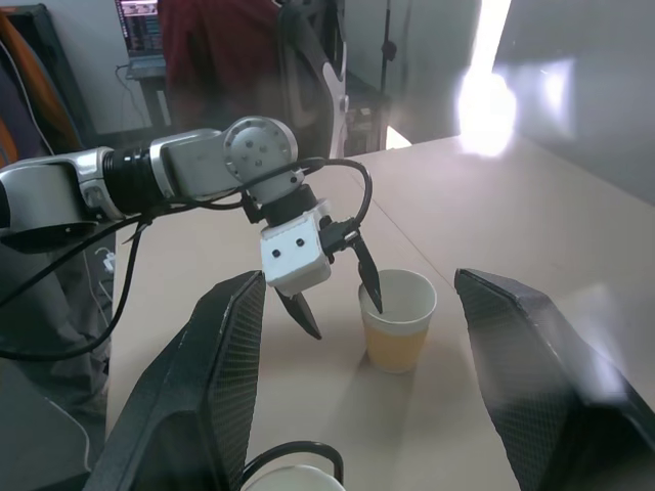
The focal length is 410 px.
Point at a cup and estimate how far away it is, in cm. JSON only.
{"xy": [397, 324], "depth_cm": 34.3}
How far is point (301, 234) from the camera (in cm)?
29.6
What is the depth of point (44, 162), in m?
0.315
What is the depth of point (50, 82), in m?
0.920
